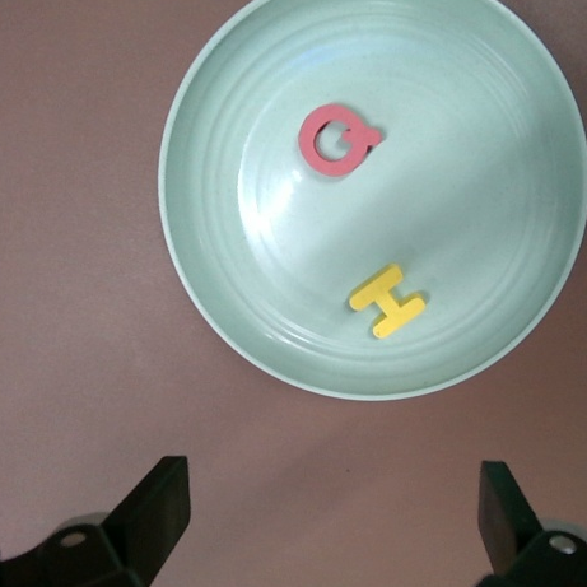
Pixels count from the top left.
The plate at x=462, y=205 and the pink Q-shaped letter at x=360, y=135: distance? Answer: around 6.2 cm
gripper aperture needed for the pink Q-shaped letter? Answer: around 3.3 cm
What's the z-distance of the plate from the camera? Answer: around 25.0 cm
